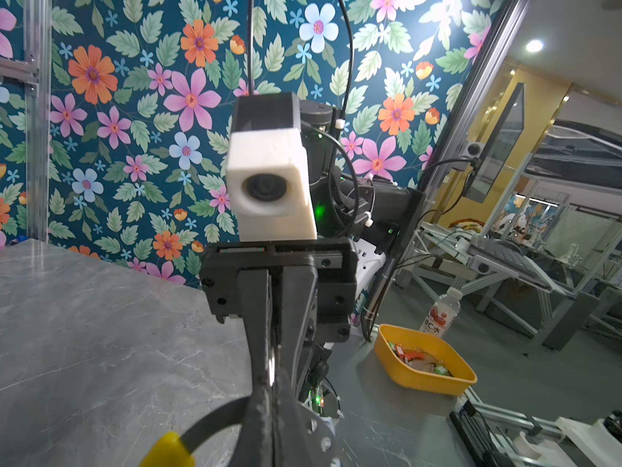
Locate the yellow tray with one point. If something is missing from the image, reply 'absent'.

x=422, y=381

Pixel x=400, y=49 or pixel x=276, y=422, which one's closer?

Pixel x=276, y=422 sits closer.

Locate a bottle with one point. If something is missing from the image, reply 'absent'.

x=441, y=313

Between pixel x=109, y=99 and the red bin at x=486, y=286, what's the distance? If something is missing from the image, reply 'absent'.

absent

